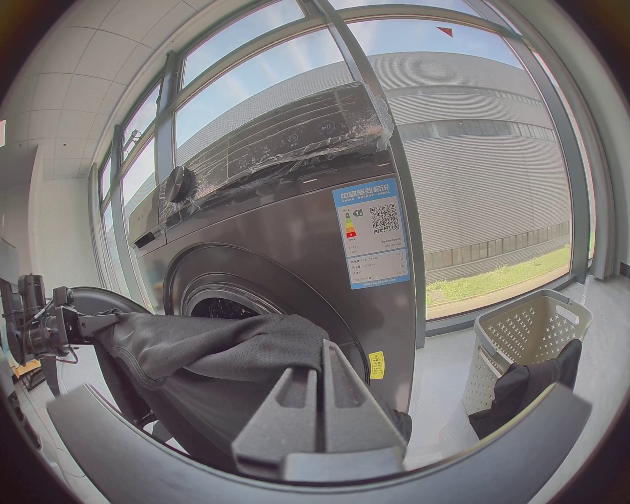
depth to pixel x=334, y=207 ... 17.2 cm.
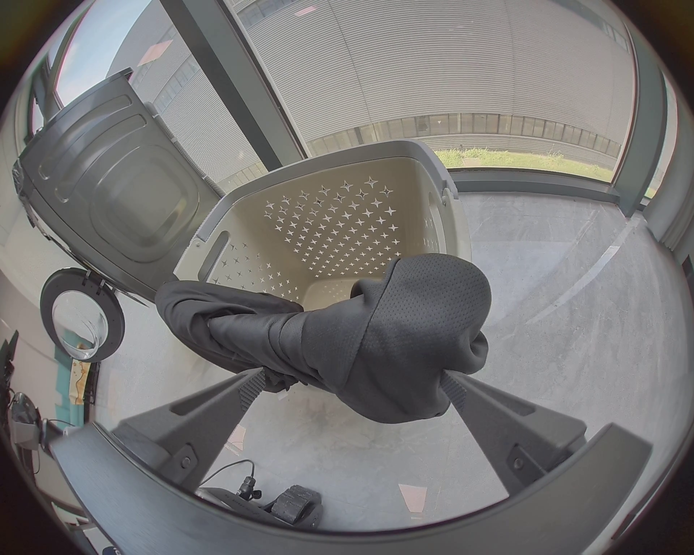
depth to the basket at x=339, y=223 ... 35.4 cm.
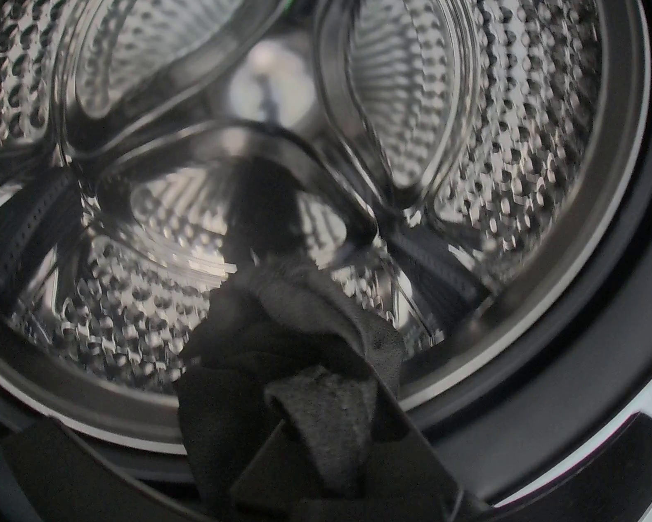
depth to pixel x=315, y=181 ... 23.1 cm.
